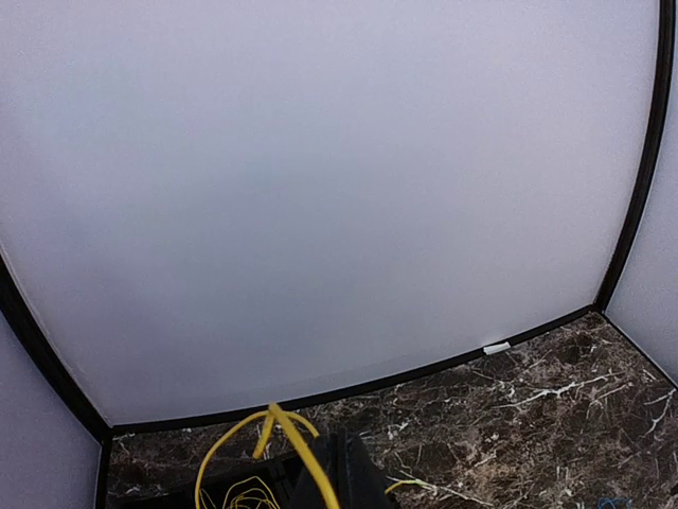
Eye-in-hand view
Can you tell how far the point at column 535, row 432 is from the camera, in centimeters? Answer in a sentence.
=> I'd estimate 50.4 cm.
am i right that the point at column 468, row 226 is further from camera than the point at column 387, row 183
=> yes
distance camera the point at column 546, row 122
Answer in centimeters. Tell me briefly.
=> Roughly 47.5 cm from the viewpoint.
